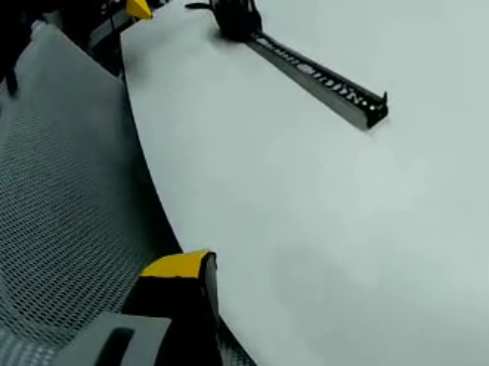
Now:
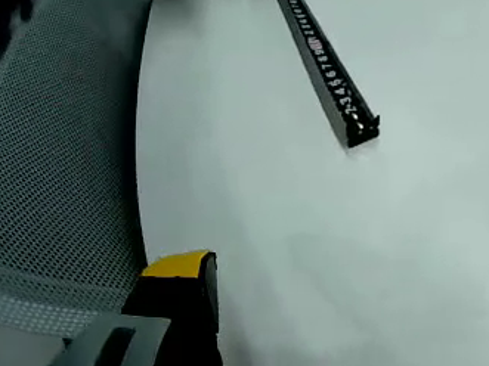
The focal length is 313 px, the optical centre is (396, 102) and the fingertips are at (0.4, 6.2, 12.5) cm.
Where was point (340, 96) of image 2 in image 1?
[345, 94]
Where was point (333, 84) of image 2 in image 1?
[335, 89]
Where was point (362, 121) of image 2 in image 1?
[373, 104]
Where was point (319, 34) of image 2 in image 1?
[305, 60]
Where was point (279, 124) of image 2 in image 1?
[298, 132]
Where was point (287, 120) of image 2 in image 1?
[303, 127]
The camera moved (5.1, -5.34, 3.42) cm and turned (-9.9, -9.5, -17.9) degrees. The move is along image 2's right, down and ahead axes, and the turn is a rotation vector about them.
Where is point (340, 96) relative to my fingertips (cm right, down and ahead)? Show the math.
Same point in image 1: (345, 94)
Lens distortion: small
Corrected for the turn = (345, 94) rotated by (9.9, 9.5, 17.9) degrees = (410, 33)
Shift in x = 410 - 340 = 70 px
Pixels from centre = 410 - 396 = 14 px
Depth = (focal length * move right - pixels from centre * move ahead) / shift = (313 * 5.1 - 14 * 3.42) / 70 = (1596.3 - 47.88) / 70 = 1548.42 / 70 = 22.1 cm
Right of the camera = (x - centre x) * depth / focal length = (340 - 396) * 22.1 / 313 = -4.0 cm
Down from the camera = (y - centre y) * depth / focal length = (96 - 102) * 22.1 / 313 = -0.4 cm
Offset = (right, down, depth) - fingertips = (-4.0, -0.4, 22.1) - (0.4, 6.2, 12.5) = (-4.4, -6.6, 9.6) cm
Is that point where the fingertips would close? no
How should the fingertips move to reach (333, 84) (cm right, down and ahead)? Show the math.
Same point in image 1: (335, 89)
Lens distortion: small
Corrected for the turn = (335, 89) rotated by (9.9, 9.5, 17.9) degrees = (402, 25)
Shift in x = 402 - 333 = 69 px
Pixels from centre = 402 - 396 = 6 px
Depth = (focal length * move right - pixels from centre * move ahead) / shift = (313 * 5.1 - 6 * 3.42) / 69 = (1596.3 - 20.52) / 69 = 1575.78 / 69 = 22.8 cm
Right of the camera = (x - centre x) * depth / focal length = (333 - 396) * 22.8 / 313 = -4.6 cm
Down from the camera = (y - centre y) * depth / focal length = (84 - 102) * 22.8 / 313 = -1.3 cm
Offset = (right, down, depth) - fingertips = (-4.6, -1.3, 22.8) - (0.4, 6.2, 12.5) = (-5.0, -7.5, 10.3) cm
Is that point where the fingertips would close? no
